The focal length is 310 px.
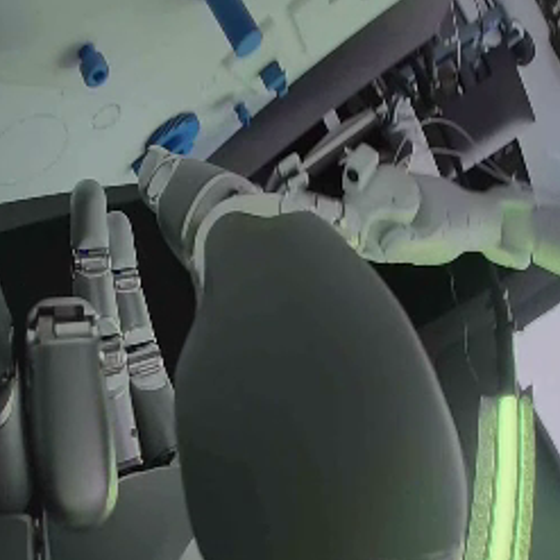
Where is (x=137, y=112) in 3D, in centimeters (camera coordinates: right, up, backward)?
(-10.9, 11.0, -21.1)

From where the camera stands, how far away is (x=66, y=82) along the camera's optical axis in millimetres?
130

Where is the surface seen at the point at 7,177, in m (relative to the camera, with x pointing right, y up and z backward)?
(-0.188, 0.062, -0.152)

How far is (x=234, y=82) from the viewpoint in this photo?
0.908ft

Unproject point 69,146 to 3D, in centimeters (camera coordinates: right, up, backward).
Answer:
(-15.3, 8.3, -18.1)

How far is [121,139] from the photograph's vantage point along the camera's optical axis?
22.9 centimetres

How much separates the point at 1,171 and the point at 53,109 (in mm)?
57

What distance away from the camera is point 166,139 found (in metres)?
0.27

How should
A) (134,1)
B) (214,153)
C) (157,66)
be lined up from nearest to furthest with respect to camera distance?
1. (134,1)
2. (157,66)
3. (214,153)

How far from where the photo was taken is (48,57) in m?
0.11

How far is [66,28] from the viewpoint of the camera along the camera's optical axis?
0.10 m

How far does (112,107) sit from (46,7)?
10.1 cm

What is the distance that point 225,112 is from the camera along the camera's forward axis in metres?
0.33

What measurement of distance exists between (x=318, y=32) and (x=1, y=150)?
29.9cm

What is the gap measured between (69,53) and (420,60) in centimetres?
92.7

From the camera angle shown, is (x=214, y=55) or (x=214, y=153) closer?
(x=214, y=55)

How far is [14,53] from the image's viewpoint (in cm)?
8.8

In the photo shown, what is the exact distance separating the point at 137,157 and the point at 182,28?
0.15 m

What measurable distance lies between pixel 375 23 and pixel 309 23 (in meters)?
0.20

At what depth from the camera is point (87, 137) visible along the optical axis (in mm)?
189

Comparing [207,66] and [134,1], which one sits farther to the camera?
[207,66]

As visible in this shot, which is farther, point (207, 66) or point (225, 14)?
point (207, 66)

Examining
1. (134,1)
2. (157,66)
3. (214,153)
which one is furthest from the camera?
(214,153)
